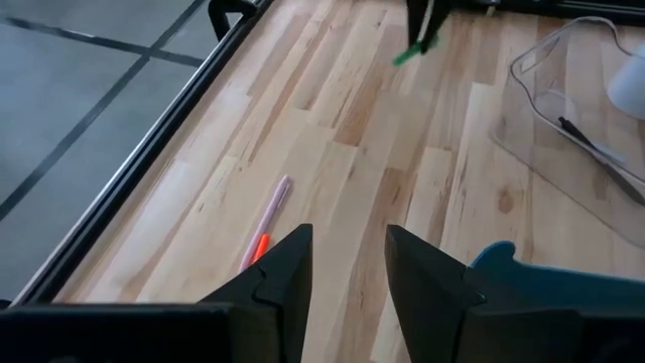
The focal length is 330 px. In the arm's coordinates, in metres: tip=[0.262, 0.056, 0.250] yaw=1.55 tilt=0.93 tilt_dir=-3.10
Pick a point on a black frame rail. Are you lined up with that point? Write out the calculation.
Black frame rail: pixel (47, 281)
Where the gripper would land, going straight down: (357, 344)
Gap right in the picture: about -0.353 m
Gap up in the picture: about 0.066 m
Picture right, in the arm's axes = (cos(yaw), sin(yaw)) = (cos(1.55), sin(1.55)) = (0.021, 1.000)
Picture up, in the arm's axes = (-sin(yaw), cos(yaw)) = (-1.000, 0.021)
Move = gap right * picture right + gap up * picture up = -0.353 * (0.021, 1.000) + 0.066 * (-1.000, 0.021) = (-0.073, -0.352) m
New position = tip + move = (0.262, 0.056) + (-0.073, -0.352) = (0.189, -0.296) m
Length of the move = sqrt((-0.073)^2 + (-0.352)^2) = 0.359 m
Lined up (within 0.02 m)? 0.359 >= 0.02, so no
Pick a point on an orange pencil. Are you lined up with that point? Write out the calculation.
Orange pencil: pixel (263, 240)
Where the gripper would land, going straight down: (357, 344)
Gap right in the picture: about -0.104 m
Gap up in the picture: about 0.112 m
Picture right, in the arm's axes = (cos(yaw), sin(yaw)) = (cos(1.55), sin(1.55)) = (0.021, 1.000)
Picture up, in the arm's axes = (-sin(yaw), cos(yaw)) = (-1.000, 0.021)
Move = gap right * picture right + gap up * picture up = -0.104 * (0.021, 1.000) + 0.112 * (-1.000, 0.021) = (-0.114, -0.102) m
New position = tip + move = (0.262, 0.056) + (-0.114, -0.102) = (0.148, -0.046) m
Length of the move = sqrt((-0.114)^2 + (-0.102)^2) = 0.153 m
Lined up (within 0.02 m)? 0.153 >= 0.02, so no
